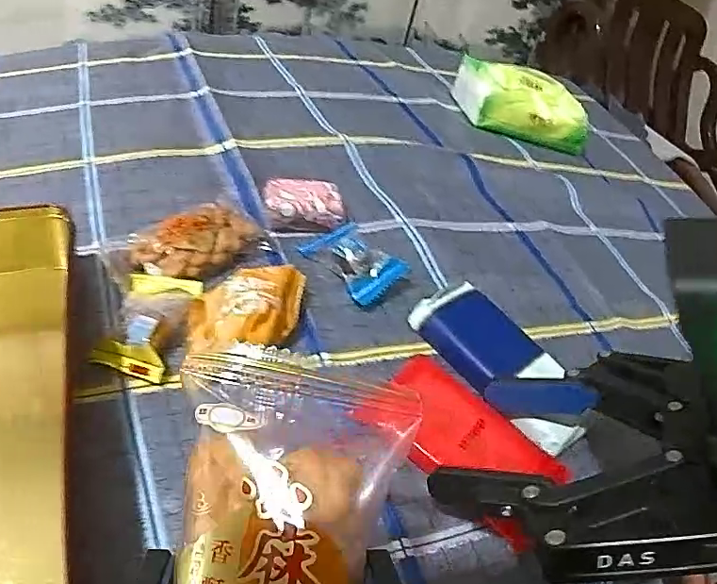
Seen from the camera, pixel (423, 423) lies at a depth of 278 millimetres.
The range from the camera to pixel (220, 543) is 95 millimetres.
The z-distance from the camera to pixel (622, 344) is 393 millimetres.
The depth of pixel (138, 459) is 238 millimetres.
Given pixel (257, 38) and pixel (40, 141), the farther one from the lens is pixel (257, 38).
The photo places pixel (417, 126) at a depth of 557 millimetres.
